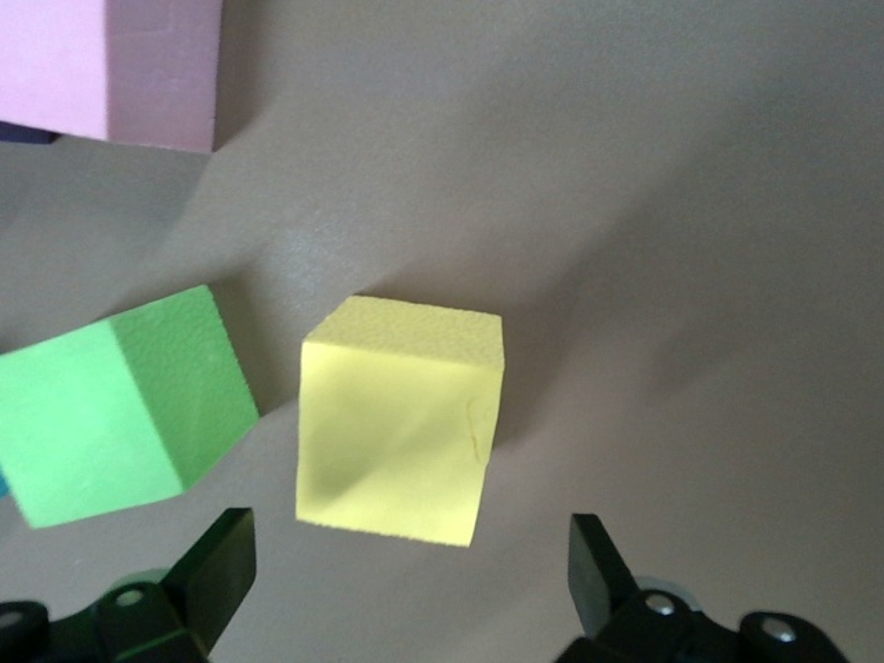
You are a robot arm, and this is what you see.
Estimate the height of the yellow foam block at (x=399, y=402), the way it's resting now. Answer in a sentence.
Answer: As it sits, the yellow foam block at (x=399, y=402) is 5.9 cm tall.
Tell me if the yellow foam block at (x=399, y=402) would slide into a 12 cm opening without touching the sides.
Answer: yes
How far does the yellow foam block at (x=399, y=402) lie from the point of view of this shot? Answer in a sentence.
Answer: The camera is separated from the yellow foam block at (x=399, y=402) by 16.0 cm.
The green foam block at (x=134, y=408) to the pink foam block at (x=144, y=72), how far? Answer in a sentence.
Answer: The distance from the green foam block at (x=134, y=408) to the pink foam block at (x=144, y=72) is 10.0 cm.
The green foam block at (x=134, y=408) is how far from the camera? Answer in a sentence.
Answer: The picture puts the green foam block at (x=134, y=408) at a depth of 16.6 cm.
